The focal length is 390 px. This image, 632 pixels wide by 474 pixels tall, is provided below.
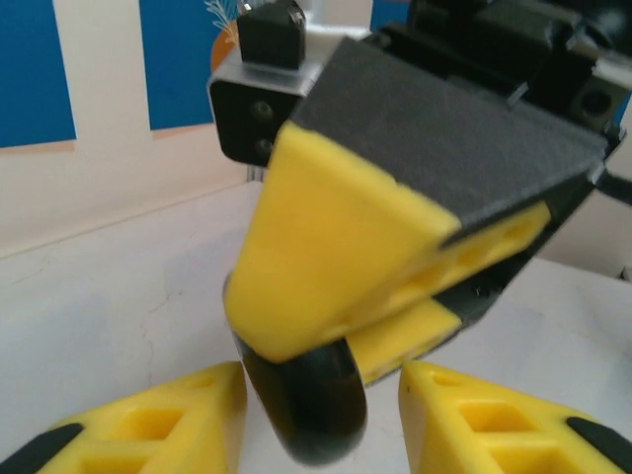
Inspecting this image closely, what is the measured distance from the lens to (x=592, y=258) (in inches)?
24.89

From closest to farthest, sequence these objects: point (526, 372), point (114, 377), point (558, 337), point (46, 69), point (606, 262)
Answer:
point (114, 377), point (526, 372), point (558, 337), point (46, 69), point (606, 262)

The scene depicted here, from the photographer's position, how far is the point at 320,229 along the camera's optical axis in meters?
0.064

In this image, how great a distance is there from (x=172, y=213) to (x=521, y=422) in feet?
2.151

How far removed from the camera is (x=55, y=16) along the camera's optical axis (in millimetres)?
490

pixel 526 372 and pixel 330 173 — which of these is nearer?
pixel 330 173

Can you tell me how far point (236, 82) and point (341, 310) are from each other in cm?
10.5

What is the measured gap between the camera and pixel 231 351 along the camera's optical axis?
1.205 ft

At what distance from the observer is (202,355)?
357 mm

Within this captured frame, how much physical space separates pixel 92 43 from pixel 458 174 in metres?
0.635

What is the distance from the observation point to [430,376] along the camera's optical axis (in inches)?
3.20

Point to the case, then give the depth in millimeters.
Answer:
(311,410), 80 millimeters

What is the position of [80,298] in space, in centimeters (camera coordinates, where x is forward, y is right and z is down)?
(41.9, -25.7, 7.0)

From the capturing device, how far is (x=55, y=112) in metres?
0.518

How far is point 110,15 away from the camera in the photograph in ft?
1.794

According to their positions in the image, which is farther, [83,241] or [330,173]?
[83,241]

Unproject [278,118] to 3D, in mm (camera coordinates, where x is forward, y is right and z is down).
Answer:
(145, -14, -43)

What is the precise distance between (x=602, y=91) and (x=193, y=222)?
60.5 centimetres
